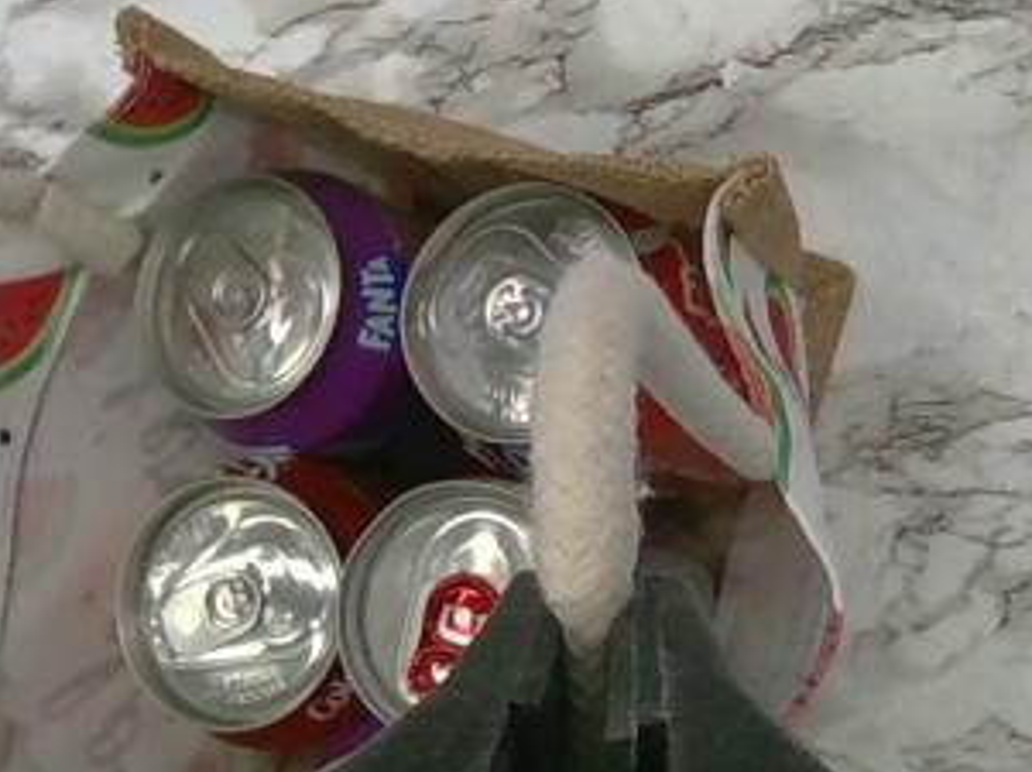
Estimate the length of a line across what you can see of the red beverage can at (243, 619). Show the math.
True span ≈ 6.1 cm
Edge pixels: (236, 744), (254, 459)
Span in pixels = √((254 - 236)² + (744 - 459)²) = 286 px
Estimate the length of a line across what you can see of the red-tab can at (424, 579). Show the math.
True span ≈ 4.7 cm
Edge pixels: (350, 678), (499, 481)
Span in pixels = √((499 - 350)² + (678 - 481)²) = 247 px
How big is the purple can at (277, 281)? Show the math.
True span ≈ 5.9 cm
Edge pixels: (272, 178), (287, 448)
Span in pixels = √((287 - 272)² + (448 - 178)²) = 270 px
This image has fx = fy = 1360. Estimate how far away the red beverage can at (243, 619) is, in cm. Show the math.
Distance = focal length × true span / span in pixels = 1360 × 6.1 / 286 = 29.0 cm
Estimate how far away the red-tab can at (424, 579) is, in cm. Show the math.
Distance = focal length × true span / span in pixels = 1360 × 4.7 / 247 = 25.9 cm
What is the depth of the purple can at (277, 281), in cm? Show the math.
Distance = focal length × true span / span in pixels = 1360 × 5.9 / 270 = 29.7 cm
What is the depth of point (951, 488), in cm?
36.9
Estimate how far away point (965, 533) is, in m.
0.367
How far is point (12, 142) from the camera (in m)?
0.449
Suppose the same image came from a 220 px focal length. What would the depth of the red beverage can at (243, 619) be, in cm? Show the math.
Distance = focal length × true span / span in pixels = 220 × 6.1 / 286 = 4.7 cm
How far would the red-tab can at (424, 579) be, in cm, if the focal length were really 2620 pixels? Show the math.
Distance = focal length × true span / span in pixels = 2620 × 4.7 / 247 = 49.9 cm
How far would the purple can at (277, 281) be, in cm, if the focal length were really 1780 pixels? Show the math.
Distance = focal length × true span / span in pixels = 1780 × 5.9 / 270 = 38.9 cm
